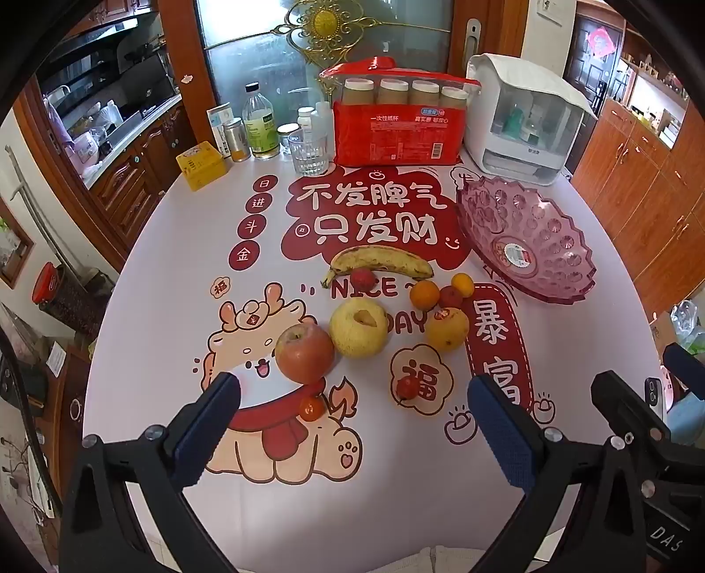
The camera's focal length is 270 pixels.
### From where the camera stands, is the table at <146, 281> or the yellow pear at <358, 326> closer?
The closer one is the yellow pear.

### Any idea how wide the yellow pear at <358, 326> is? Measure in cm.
Best guess: 6.6 cm.

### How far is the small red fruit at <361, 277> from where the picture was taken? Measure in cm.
36.1 cm or so.

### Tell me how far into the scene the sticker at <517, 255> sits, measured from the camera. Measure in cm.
The sticker at <517, 255> sits about 40.8 cm away.

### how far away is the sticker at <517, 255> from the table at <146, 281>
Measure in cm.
Best guess: 68.1 cm.

